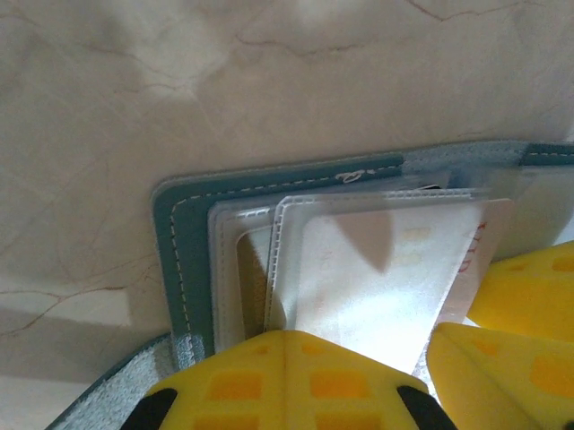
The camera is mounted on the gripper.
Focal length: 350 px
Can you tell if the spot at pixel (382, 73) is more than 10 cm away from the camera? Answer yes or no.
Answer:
no
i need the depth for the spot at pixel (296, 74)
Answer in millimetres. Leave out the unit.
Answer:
67
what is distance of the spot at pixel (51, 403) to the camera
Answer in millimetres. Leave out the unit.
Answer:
83
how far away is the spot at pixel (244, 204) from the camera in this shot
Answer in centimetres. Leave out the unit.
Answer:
7.1
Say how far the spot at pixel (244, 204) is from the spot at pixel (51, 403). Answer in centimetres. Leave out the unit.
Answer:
6.8
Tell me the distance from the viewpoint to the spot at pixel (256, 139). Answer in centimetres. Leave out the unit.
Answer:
7.0
